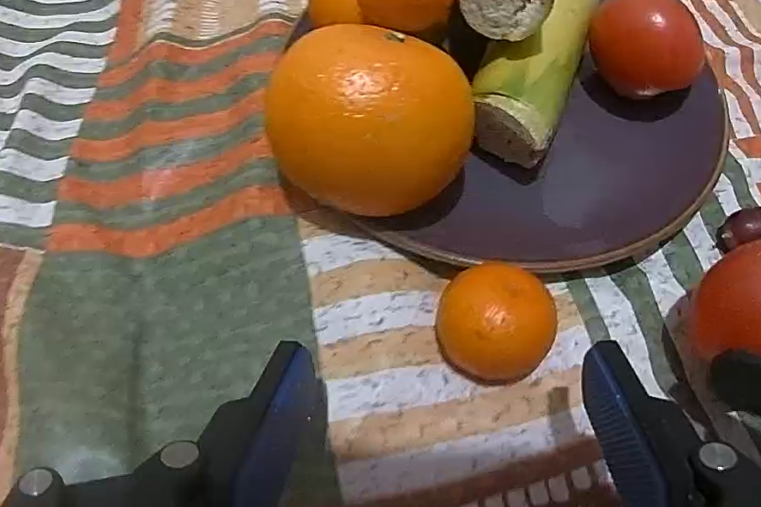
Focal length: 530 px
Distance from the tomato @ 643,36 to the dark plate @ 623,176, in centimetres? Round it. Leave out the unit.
6
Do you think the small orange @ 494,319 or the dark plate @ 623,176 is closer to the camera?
small orange
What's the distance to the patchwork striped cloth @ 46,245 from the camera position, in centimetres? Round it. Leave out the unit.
16
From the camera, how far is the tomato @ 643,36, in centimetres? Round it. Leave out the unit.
19
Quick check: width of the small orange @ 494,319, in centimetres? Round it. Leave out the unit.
3
